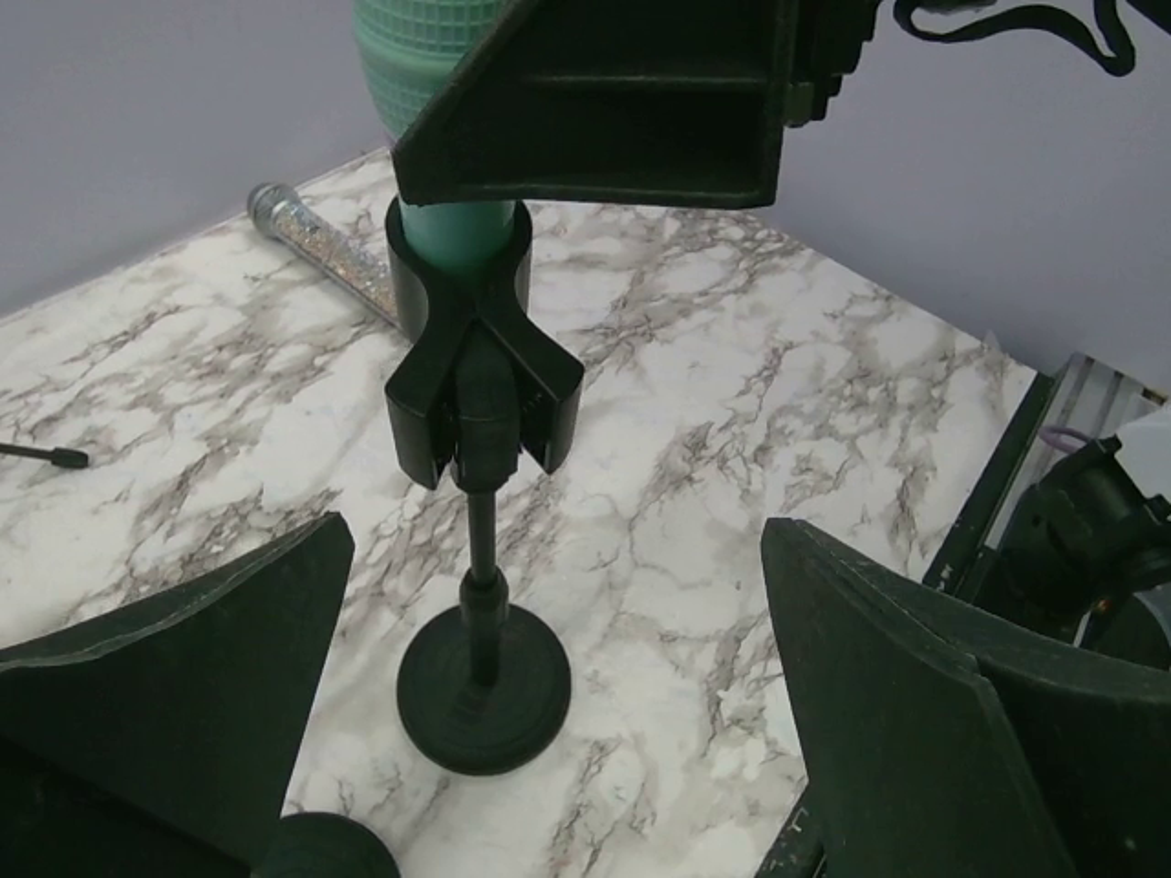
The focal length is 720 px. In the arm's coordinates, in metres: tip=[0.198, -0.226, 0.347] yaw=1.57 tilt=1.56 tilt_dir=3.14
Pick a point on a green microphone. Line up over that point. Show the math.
Green microphone: pixel (412, 41)
Spot straight below the gripper: (509, 851)
Gap right in the image ~ -0.039 m
Gap up in the image ~ 0.083 m
Image right, in the arm's axes = (cos(yaw), sin(yaw)) = (cos(1.57), sin(1.57)) = (0.001, 1.000)
Image up, in the arm's axes = (-sin(yaw), cos(yaw)) = (-1.000, 0.001)
Move = gap right * image right + gap up * image up = -0.039 * (0.001, 1.000) + 0.083 * (-1.000, 0.001) = (-0.083, -0.039) m
New position = tip + move = (0.198, -0.226) + (-0.083, -0.039) = (0.115, -0.265) m
Length of the move = sqrt((-0.083)**2 + (-0.039)**2) = 0.092 m
Lined up already (within 0.02 m)? 0.092 >= 0.02, so no
